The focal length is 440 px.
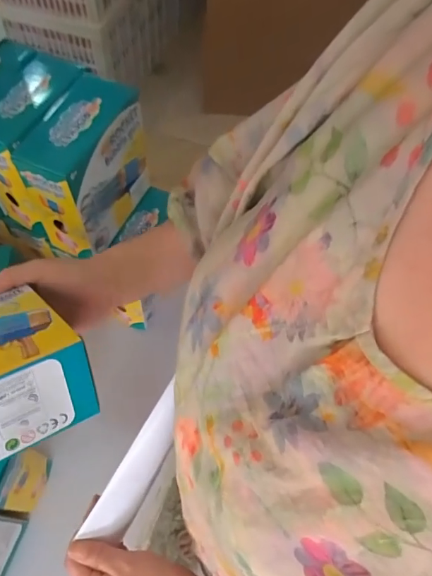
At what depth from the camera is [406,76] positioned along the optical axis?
0.735ft

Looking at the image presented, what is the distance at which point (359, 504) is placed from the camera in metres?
0.20

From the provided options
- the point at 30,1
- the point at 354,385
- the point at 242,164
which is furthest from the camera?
the point at 30,1

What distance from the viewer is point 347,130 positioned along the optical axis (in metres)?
0.24

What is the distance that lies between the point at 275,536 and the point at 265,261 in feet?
0.50

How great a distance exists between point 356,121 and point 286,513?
0.658 ft

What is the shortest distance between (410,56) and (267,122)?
201mm

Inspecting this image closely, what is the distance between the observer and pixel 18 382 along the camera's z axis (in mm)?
302

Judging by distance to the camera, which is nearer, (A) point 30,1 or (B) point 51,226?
(B) point 51,226

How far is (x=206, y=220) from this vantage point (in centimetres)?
46.8

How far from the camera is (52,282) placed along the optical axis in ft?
1.40

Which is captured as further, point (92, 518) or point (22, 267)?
point (22, 267)

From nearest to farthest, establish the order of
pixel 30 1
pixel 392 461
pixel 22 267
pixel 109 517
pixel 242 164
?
pixel 392 461, pixel 109 517, pixel 22 267, pixel 242 164, pixel 30 1

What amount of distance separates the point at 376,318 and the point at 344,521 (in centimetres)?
9.4

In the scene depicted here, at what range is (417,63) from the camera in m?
0.22

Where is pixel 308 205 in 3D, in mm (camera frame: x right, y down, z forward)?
(47, -42, 252)

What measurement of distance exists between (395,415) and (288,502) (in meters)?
0.07

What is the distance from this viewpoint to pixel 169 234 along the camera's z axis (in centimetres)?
46.3

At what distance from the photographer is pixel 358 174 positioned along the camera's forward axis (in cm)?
23.3

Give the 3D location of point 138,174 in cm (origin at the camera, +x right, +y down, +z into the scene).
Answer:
(-11.3, -15.7, 63.7)

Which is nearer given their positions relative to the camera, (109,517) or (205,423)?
(205,423)

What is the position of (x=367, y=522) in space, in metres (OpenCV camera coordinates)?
(0.066, 0.104, 0.194)

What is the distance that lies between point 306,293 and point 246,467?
0.10 metres
